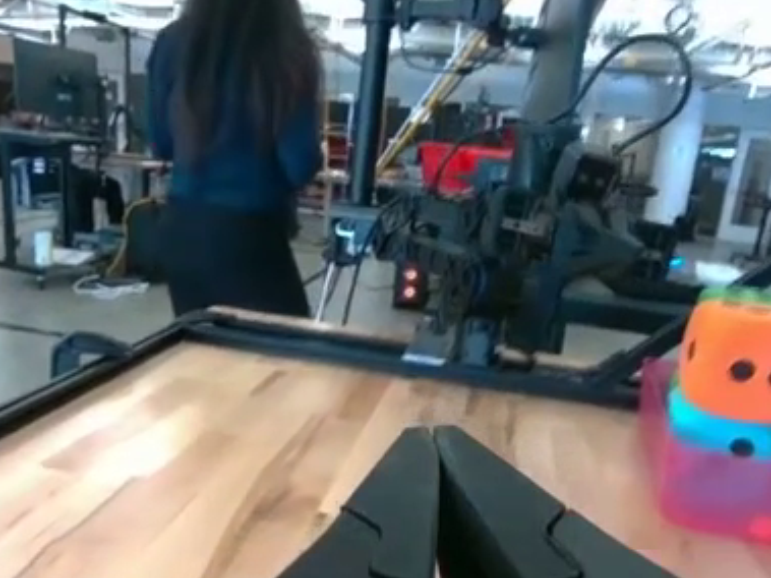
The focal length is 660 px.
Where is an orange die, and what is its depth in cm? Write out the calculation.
Location: (755, 342)
Endpoints: (742, 421), (758, 304)
Apparent size = √((758 - 742)² + (421 - 304)²) = 118 px
Actual size ≈ 8.9 cm
Distance = focal length · actual size / apparent size = 660 · 8.9 / 118 = 49.8 cm
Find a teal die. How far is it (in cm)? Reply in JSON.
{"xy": [708, 432], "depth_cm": 51.8}
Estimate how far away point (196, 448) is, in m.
0.554
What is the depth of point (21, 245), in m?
4.889
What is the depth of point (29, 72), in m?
3.946
